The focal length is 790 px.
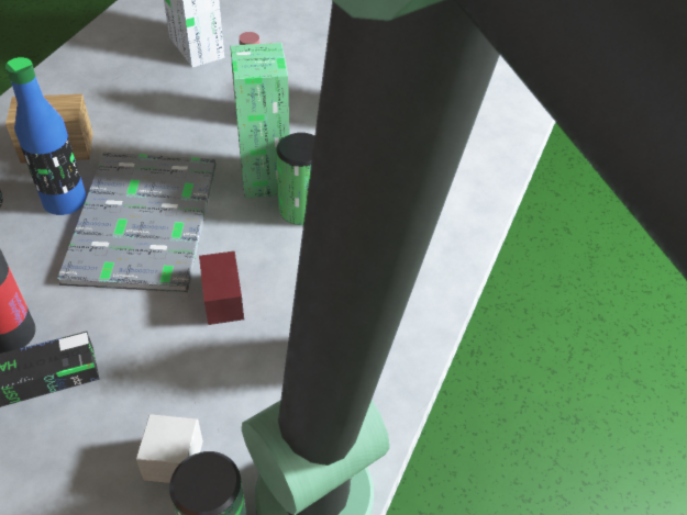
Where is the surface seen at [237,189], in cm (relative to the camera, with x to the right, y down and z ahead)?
(-15.4, -10.0, 115.7)

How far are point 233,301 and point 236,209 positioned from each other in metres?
0.201

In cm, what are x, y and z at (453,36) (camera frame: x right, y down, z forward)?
(4.0, -8.1, 28.8)

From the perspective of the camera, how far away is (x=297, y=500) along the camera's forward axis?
68.6 centimetres

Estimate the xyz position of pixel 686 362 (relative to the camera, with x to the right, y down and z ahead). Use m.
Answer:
(0.836, 0.257, 1.886)

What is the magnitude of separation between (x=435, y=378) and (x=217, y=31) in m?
0.712

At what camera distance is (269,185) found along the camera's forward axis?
44.58 inches

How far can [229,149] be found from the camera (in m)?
1.211

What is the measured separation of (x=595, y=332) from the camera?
6.355 feet

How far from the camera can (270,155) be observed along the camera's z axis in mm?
1089

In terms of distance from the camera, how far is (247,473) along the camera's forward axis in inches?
34.40

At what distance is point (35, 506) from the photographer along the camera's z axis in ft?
2.769

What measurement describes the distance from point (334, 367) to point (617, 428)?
4.682 feet

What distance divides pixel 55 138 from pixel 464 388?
44.47 inches

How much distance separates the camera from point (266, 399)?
93.5 cm

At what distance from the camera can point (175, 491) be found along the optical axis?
732mm
